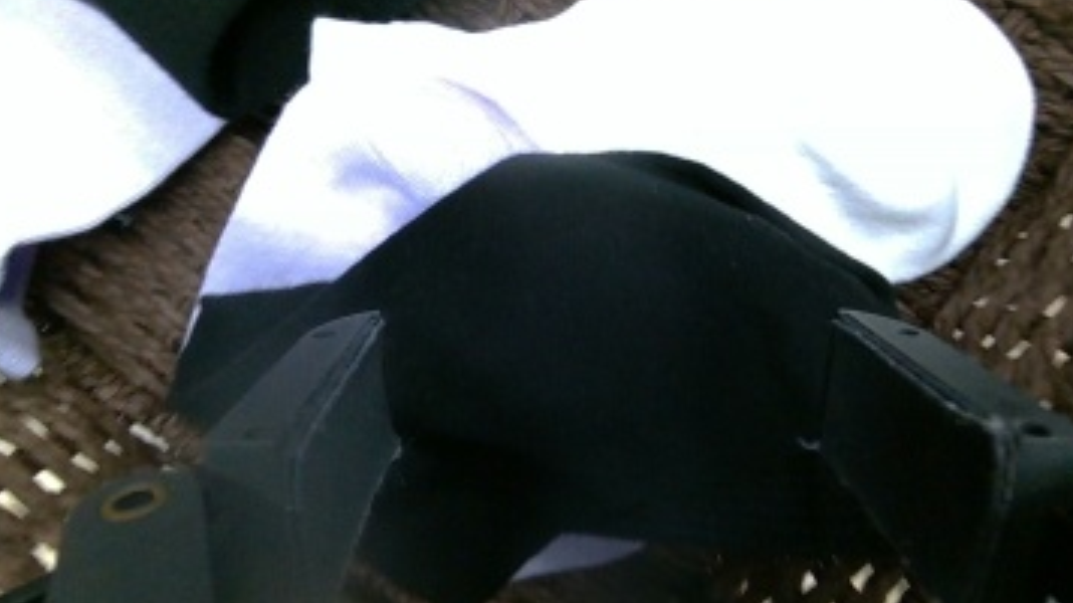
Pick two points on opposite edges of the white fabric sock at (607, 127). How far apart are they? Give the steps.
Physical size ~ 17.1 cm
Endpoints: (272, 133), (1032, 120)
Apparent size = sqrt((1032 - 272)**2 + (133 - 120)**2) = 760 px
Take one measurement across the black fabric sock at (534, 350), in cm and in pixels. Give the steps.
Physical size ~ 8.3 cm
Endpoints: (508, 161), (559, 528)
Apparent size = sqrt((559 - 508)**2 + (528 - 161)**2) = 371 px
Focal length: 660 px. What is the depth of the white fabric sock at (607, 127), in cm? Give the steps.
Distance from the camera = focal length * physical size / apparent size = 660 * 17.1 / 760 = 14.9 cm
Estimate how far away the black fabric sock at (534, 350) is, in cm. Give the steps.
Distance from the camera = focal length * physical size / apparent size = 660 * 8.3 / 371 = 14.8 cm
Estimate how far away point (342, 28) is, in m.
0.141
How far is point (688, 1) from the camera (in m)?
0.151
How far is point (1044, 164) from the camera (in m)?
0.162
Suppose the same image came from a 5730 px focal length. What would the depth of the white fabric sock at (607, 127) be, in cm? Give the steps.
Distance from the camera = focal length * physical size / apparent size = 5730 * 17.1 / 760 = 128.9 cm
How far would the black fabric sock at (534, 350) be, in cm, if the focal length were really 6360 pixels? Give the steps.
Distance from the camera = focal length * physical size / apparent size = 6360 * 8.3 / 371 = 142.3 cm
